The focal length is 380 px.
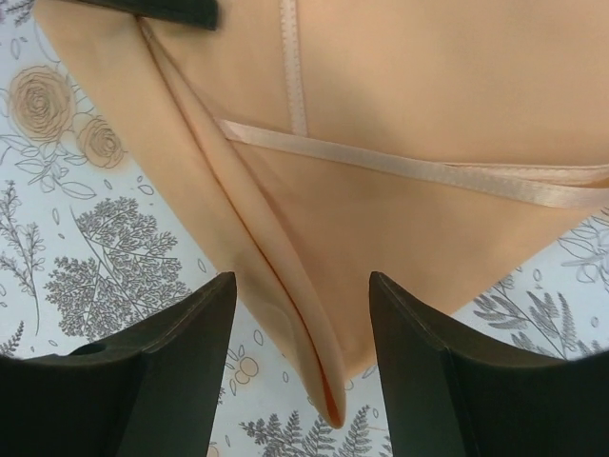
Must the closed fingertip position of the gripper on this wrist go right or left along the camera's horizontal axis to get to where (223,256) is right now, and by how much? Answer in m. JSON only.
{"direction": "left", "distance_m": 0.037}

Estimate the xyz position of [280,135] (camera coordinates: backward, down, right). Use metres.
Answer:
(-0.182, -0.047, -0.012)

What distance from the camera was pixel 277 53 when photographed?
0.580ft

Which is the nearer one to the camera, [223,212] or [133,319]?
[223,212]

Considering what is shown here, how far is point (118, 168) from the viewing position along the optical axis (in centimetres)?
19.6

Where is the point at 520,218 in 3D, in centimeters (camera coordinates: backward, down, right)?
(-16.8, -0.6, 9.8)

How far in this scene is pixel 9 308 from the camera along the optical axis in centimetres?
21.8

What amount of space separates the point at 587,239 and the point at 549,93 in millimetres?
68

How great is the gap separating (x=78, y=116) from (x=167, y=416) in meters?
0.179

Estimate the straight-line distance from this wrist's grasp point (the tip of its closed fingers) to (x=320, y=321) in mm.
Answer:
23

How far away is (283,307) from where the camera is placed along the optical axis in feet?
0.537

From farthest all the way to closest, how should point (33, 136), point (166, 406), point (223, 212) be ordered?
point (33, 136) > point (223, 212) > point (166, 406)

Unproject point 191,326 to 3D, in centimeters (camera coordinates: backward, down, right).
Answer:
(-9.2, 2.3, -2.8)

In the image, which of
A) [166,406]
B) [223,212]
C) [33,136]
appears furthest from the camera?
[33,136]

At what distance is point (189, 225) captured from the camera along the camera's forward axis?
0.181 m

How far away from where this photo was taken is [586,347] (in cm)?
17.6

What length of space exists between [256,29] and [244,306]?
0.450 ft

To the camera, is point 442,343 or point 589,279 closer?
point 442,343

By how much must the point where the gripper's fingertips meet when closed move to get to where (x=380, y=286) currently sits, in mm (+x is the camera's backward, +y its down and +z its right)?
(21, -1, 27)

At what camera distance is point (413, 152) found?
6.88 inches

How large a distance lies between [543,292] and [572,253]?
22 mm

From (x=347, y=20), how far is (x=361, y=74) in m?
0.025

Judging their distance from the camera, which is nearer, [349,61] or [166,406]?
[166,406]

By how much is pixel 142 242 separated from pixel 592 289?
22.4 cm

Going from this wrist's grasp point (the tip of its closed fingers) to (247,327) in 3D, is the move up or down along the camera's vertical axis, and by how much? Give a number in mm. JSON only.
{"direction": "down", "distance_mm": 31}

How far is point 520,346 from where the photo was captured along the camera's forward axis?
180 millimetres

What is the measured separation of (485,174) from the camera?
0.548 ft
